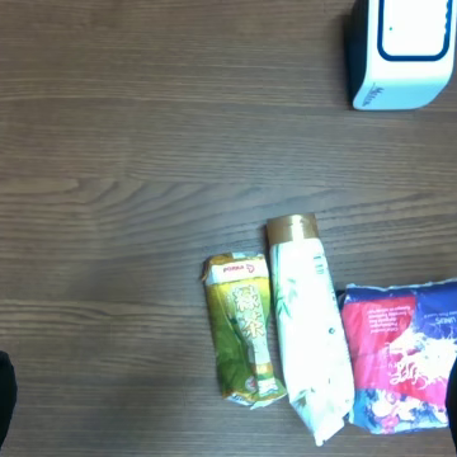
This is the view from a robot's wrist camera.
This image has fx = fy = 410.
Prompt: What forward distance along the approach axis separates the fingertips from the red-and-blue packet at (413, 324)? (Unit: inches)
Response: Something like 9in.

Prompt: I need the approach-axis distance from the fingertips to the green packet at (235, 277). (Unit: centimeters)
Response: Approximately 24cm.

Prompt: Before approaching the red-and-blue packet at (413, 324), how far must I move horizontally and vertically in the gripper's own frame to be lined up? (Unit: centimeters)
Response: You'd move 17cm right and 16cm down.

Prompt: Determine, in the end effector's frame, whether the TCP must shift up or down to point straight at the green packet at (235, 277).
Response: Move the gripper down.

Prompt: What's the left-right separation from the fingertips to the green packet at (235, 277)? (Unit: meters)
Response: That's 0.01m right.

